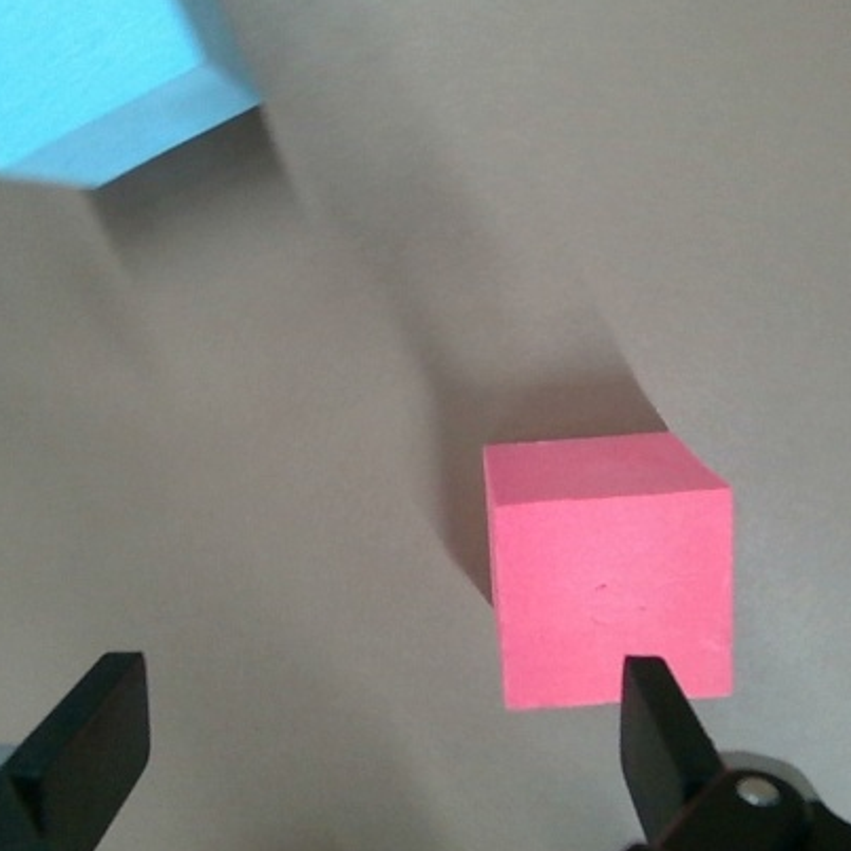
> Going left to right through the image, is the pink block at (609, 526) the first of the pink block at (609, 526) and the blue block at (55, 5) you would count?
no
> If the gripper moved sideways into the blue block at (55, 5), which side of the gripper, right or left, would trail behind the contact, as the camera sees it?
right
